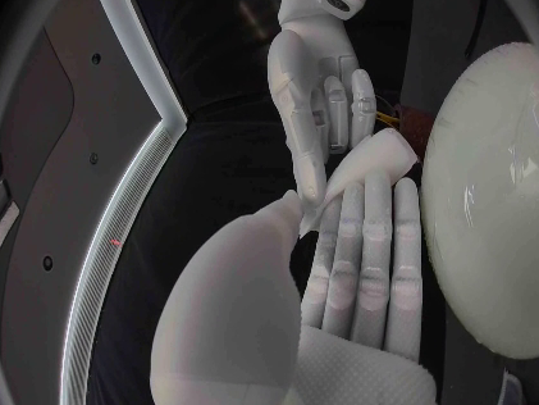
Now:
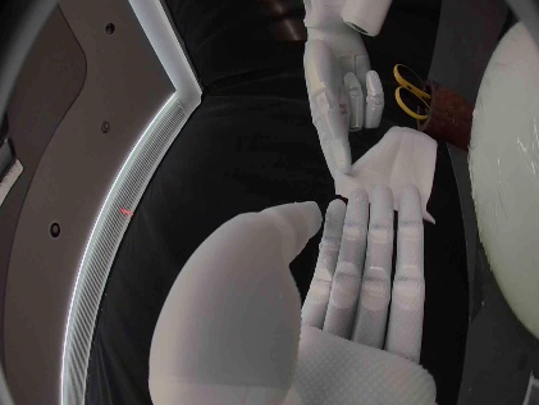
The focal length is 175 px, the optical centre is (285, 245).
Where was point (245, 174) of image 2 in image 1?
[231, 202]
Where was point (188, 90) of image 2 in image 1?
[174, 118]
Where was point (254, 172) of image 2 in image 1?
[240, 199]
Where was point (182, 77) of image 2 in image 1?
[167, 105]
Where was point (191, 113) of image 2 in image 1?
[177, 141]
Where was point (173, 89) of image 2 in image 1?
[159, 117]
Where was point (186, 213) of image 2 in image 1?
[176, 242]
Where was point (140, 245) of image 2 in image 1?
[132, 275]
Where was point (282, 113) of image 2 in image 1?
[264, 138]
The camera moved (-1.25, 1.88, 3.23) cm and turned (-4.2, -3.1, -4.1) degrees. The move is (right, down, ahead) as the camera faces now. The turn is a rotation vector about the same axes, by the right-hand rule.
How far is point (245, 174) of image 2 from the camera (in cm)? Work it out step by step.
In image 1: (231, 202)
Lens distortion: too large to triangulate
Depth by eye ≈ 78.7 cm
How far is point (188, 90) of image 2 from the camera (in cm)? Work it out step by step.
In image 1: (174, 118)
Lens distortion: too large to triangulate
Depth by eye ≈ 104.6 cm
